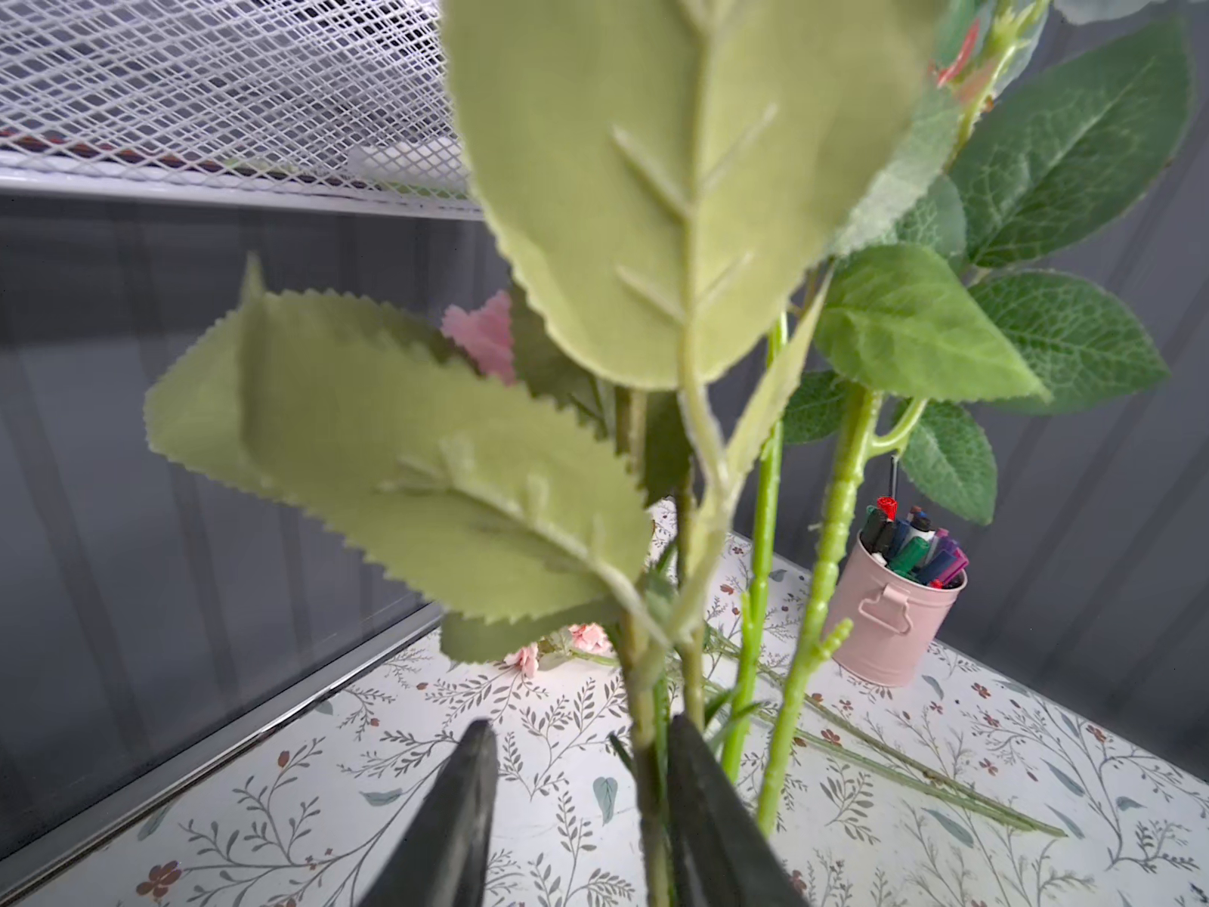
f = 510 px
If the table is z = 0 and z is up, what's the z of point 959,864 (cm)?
About 0.0cm.

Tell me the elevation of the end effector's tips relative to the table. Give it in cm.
About 28.2cm.

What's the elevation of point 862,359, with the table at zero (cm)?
About 34.4cm.

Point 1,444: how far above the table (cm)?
About 22.8cm.

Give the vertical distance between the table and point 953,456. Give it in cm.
About 32.4cm.

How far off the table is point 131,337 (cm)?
About 27.0cm.

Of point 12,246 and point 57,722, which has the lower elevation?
Point 57,722.

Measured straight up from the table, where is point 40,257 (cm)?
About 30.7cm.

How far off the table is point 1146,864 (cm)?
About 0.0cm.

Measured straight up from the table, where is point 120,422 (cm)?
About 22.9cm.

